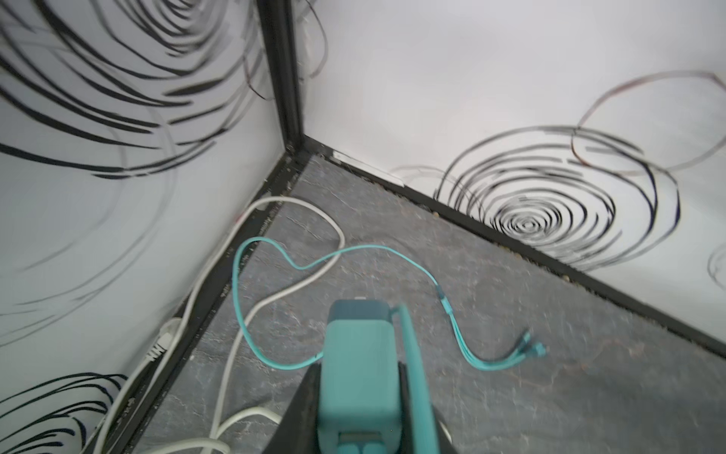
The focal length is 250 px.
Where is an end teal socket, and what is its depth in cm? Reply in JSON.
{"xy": [359, 405], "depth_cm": 7.4}
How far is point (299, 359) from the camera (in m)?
0.329
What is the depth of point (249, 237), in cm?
37.8
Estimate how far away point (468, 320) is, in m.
0.379
